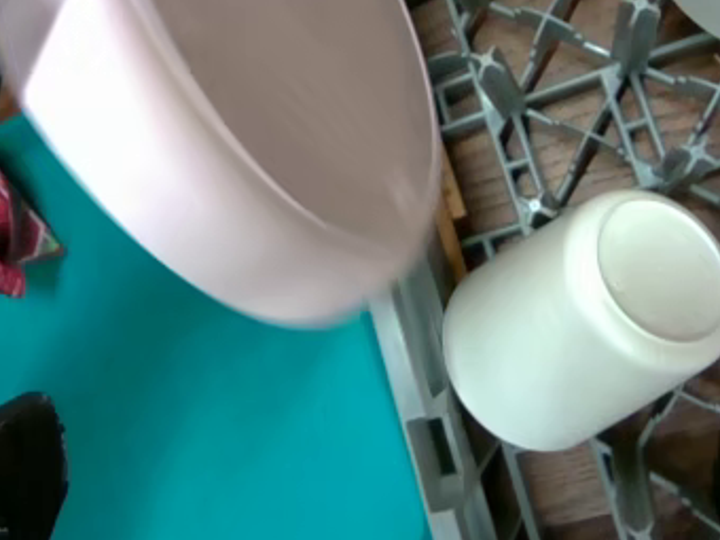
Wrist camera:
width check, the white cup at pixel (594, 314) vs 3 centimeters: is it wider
Yes
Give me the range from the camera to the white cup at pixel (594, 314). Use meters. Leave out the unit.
0.190
